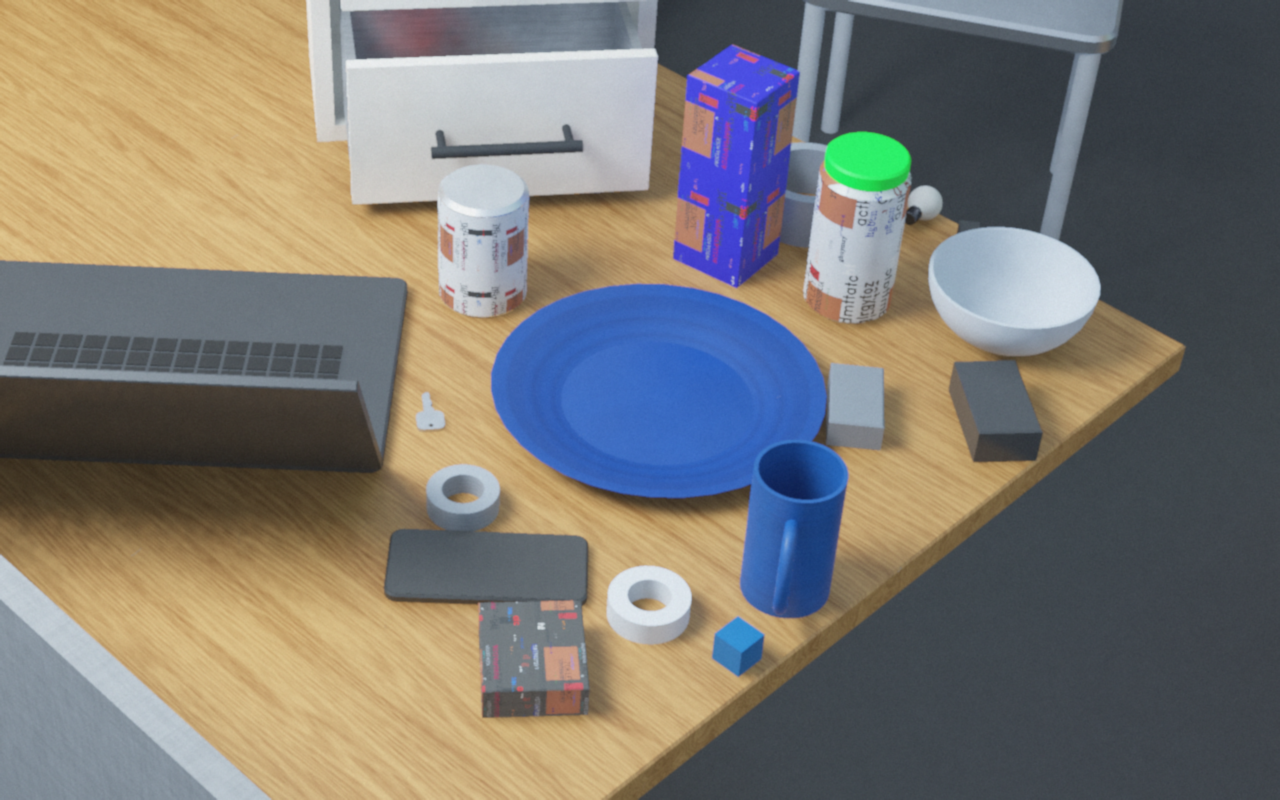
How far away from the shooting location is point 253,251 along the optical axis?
1769 mm

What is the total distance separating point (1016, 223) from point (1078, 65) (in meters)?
0.46

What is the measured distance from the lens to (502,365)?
163.5 centimetres

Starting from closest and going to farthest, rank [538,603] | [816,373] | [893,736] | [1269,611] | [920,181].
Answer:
1. [538,603]
2. [816,373]
3. [893,736]
4. [1269,611]
5. [920,181]

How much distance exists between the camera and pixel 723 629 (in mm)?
1418

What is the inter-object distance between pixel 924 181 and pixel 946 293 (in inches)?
61.82

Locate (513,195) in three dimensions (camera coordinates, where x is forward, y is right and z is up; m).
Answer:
(1.663, -0.103, 0.166)

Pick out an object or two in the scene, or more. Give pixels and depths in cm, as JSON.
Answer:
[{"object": "block", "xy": [855, 406], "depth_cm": 161.2}]

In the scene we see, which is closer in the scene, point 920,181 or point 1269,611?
point 1269,611

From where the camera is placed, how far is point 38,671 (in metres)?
1.18

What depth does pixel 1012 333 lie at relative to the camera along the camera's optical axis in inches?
65.19

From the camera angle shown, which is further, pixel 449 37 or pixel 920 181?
pixel 920 181

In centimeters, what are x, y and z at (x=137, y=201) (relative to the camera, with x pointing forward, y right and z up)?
(181.7, -44.7, 17.7)

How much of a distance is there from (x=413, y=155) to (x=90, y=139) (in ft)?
1.09

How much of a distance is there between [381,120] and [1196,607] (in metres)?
1.33

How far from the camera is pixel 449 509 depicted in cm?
150.5

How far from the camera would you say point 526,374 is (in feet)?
5.38

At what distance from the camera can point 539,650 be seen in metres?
1.39
